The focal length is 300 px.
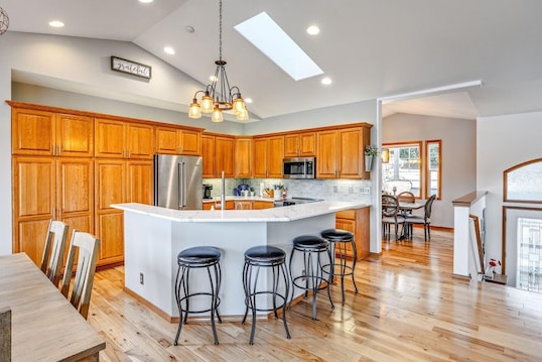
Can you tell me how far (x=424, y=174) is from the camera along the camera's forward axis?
8.11 m

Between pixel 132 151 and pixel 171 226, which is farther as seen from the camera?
pixel 132 151

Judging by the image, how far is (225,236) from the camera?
2.92 metres

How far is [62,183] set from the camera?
3.88 m

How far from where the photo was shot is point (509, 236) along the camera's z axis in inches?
233

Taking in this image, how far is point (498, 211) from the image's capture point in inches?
237

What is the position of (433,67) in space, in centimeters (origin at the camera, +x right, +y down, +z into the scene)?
(220, -155, 410)

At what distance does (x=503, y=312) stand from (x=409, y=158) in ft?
19.1

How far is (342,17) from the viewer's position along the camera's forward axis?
3.52m

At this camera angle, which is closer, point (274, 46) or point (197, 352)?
point (197, 352)

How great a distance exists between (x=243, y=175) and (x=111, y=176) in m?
2.90

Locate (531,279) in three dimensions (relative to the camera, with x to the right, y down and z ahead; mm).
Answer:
(4888, 1855, 5822)

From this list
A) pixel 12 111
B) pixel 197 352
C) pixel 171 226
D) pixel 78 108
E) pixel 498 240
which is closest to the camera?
pixel 197 352

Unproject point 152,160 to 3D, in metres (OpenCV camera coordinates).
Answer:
(-1.96, -0.33, 4.81)

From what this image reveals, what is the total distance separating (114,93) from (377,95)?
4263mm

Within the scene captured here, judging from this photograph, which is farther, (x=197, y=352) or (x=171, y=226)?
(x=171, y=226)

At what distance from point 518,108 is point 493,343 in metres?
4.58

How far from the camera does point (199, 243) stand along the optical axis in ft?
9.46

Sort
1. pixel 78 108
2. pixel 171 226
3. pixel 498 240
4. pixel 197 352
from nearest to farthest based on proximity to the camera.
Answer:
1. pixel 197 352
2. pixel 171 226
3. pixel 78 108
4. pixel 498 240

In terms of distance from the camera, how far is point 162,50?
4683 millimetres

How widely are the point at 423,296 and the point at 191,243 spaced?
273cm

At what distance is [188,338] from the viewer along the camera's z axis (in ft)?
8.44

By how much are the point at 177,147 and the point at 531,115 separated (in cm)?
648
